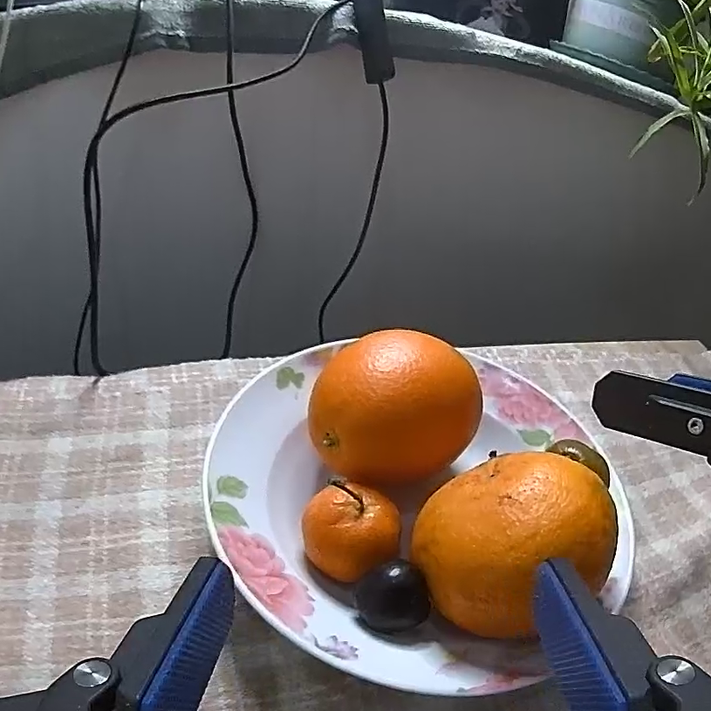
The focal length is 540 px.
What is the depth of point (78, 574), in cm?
18.2
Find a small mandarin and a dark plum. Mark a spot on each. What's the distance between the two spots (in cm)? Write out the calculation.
Small mandarin: pixel (352, 531), depth: about 18.5 cm
Dark plum: pixel (393, 597), depth: about 17.1 cm
Difference in the image plane: about 2.4 cm
Depth difference = 18.5 - 17.1 = 1.4 cm
Total distance = sqrt(difference in the image plane^2 + depth difference^2) = sqrt(2.4^2 + 1.4^2) = 2.8 cm
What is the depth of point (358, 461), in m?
0.202
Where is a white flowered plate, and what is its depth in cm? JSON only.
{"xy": [256, 475], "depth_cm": 21.0}
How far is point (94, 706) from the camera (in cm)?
6.6
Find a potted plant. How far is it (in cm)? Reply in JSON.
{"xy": [648, 12], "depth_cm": 34.6}
